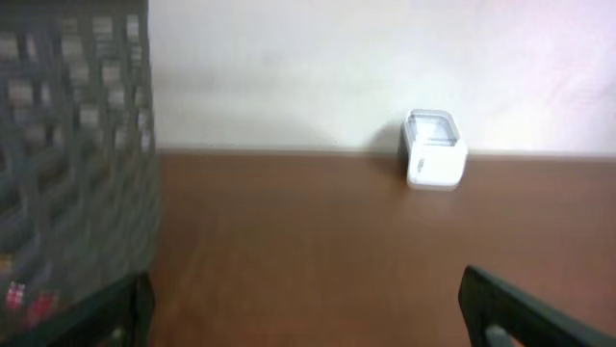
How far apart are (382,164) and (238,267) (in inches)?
13.79

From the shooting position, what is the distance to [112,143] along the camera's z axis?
23.0cm

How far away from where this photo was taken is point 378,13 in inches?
20.76

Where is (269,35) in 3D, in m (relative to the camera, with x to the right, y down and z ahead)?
(-0.067, -0.240, 0.538)

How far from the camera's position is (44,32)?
0.516 feet

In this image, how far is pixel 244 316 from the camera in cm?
29.0

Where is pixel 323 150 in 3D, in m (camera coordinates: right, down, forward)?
(0.030, -0.047, 0.634)

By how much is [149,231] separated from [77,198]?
5.14 inches

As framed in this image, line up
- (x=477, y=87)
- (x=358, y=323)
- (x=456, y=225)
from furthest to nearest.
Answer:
1. (x=477, y=87)
2. (x=456, y=225)
3. (x=358, y=323)

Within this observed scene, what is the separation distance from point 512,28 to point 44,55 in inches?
25.82

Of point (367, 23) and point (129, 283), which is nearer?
point (129, 283)

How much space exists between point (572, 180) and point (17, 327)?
2.475 feet

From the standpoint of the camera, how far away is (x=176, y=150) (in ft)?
2.003

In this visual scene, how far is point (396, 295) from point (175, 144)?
0.511m

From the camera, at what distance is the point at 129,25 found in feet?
0.763

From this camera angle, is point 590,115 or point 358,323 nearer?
point 358,323

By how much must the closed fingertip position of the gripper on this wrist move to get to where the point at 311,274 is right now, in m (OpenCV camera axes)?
(0.004, 0.075, 0.244)

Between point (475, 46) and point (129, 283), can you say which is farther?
point (475, 46)

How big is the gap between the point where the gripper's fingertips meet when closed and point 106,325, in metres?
0.052

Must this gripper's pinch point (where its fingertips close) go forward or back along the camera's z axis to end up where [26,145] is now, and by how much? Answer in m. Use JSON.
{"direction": "forward", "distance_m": 0.059}

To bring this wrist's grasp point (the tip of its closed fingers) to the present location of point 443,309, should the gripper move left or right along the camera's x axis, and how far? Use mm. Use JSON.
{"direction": "right", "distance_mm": 133}

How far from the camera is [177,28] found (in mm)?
530

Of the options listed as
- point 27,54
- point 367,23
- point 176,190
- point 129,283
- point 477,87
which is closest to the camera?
point 129,283

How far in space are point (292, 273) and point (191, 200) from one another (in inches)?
8.08

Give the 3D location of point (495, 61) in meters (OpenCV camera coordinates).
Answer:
(0.343, -0.208, 0.570)

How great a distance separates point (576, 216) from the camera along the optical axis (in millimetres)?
460

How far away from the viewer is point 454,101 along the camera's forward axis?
1.987 ft
